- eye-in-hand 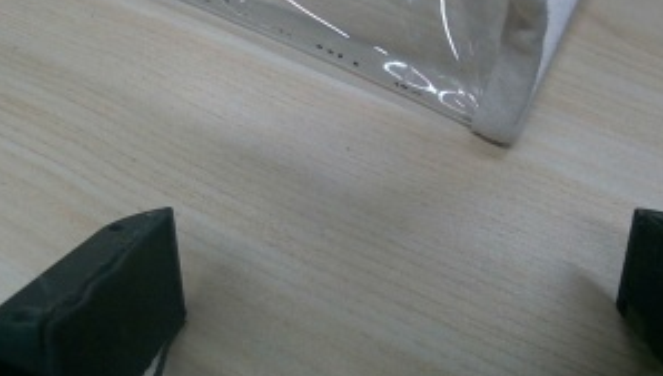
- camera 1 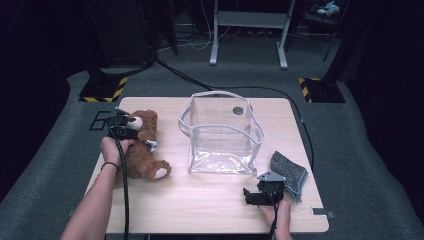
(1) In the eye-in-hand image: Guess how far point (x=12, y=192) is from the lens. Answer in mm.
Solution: 115
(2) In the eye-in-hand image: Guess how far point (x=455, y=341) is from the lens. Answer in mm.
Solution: 94
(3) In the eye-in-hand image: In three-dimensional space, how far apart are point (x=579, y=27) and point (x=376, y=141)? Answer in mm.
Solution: 69
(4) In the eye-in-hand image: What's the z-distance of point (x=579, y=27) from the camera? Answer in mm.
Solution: 132
